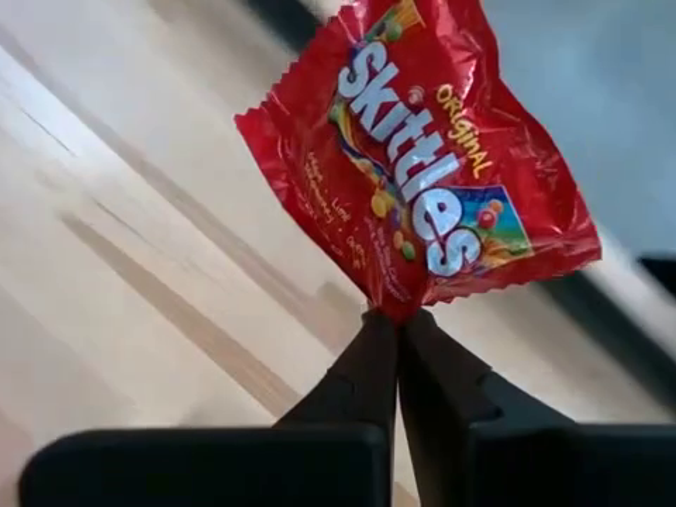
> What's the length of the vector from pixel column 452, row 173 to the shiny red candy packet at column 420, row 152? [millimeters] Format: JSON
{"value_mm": 8}
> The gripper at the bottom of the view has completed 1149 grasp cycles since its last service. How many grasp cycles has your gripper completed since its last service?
Your gripper has completed 1149 grasp cycles since its last service.
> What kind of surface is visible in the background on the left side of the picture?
It is a light surface with a wood-grain look.
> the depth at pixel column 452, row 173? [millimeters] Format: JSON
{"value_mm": 88}
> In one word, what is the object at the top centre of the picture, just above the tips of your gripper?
Packet
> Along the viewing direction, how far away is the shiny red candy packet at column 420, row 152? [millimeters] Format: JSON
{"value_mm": 91}
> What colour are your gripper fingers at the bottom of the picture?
Your gripper fingers are black.
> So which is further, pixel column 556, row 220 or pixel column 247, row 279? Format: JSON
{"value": "pixel column 247, row 279"}
